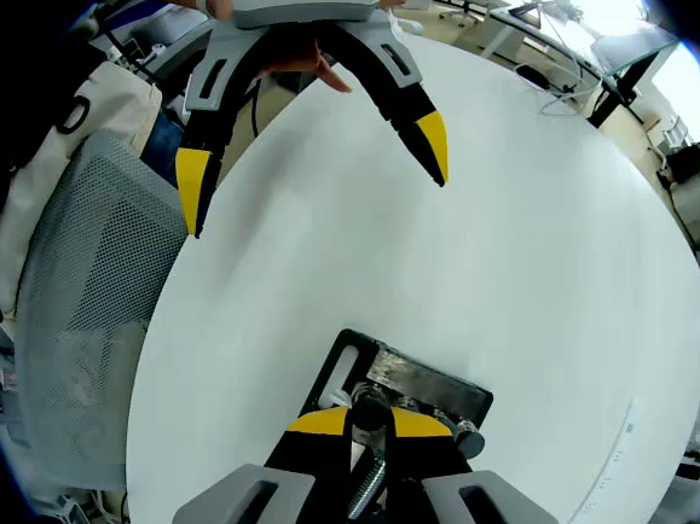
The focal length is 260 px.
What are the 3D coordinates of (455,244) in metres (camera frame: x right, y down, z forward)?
(0.090, -0.016, 0.207)

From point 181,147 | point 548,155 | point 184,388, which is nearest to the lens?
point 181,147

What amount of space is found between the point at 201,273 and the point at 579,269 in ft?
1.271

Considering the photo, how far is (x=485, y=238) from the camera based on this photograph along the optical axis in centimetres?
20.7

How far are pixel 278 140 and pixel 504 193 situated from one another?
24.5 centimetres

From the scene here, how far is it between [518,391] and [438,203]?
0.186 meters

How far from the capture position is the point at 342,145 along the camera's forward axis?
0.798ft

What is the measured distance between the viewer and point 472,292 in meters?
0.194

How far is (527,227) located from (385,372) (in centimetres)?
19.9

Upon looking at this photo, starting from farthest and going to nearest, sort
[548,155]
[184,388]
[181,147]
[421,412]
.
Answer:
[548,155] > [184,388] > [421,412] > [181,147]

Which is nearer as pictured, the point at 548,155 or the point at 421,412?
the point at 421,412

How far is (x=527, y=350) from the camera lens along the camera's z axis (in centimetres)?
17.5

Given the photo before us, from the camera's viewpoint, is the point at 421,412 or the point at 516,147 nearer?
the point at 421,412

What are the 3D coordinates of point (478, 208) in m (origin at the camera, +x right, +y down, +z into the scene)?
(0.120, -0.053, 0.216)

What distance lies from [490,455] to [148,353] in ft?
1.141

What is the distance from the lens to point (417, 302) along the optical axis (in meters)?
0.194

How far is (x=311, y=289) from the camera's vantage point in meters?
0.202

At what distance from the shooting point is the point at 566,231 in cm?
20.6

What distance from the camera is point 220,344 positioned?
19.2 cm

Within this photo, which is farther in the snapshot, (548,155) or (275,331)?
(548,155)

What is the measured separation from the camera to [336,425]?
0.264ft

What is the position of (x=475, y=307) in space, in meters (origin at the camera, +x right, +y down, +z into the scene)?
(0.103, 0.036, 0.190)

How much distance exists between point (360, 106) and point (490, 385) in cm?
31.7
